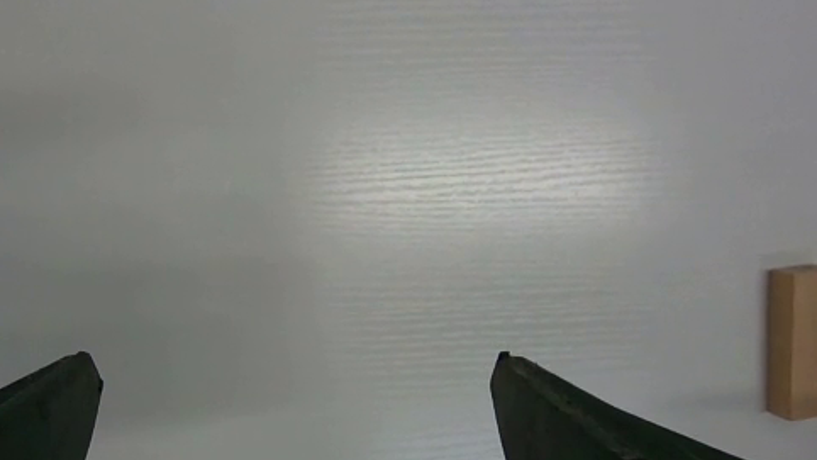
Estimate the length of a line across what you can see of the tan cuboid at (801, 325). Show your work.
Actual size: about 7.7 cm
Edge pixels: (801, 265), (801, 420)
Size in the image = 420 - 265 = 155 px
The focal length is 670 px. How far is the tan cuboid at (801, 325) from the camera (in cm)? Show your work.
Depth = focal length * actual size / size in the image = 670 * 7.7 / 155 = 33.3 cm
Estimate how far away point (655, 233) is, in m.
0.31
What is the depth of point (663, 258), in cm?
31.7
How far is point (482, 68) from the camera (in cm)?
29.0
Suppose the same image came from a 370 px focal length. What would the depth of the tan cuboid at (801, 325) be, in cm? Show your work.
Depth = focal length * actual size / size in the image = 370 * 7.7 / 155 = 18.4 cm
